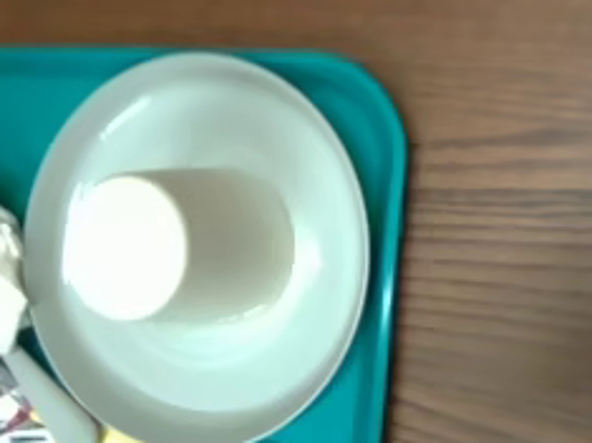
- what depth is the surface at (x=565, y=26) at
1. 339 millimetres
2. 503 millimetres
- 1
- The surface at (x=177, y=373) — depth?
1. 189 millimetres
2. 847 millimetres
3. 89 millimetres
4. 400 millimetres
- 4
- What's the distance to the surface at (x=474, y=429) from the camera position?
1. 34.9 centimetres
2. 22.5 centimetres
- 1
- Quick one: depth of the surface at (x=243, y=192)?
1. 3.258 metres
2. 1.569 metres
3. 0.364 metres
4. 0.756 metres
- 3
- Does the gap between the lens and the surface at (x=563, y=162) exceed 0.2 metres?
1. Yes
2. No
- 1
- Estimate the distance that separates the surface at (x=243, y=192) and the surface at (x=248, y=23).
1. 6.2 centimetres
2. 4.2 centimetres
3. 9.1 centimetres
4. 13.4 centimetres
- 3
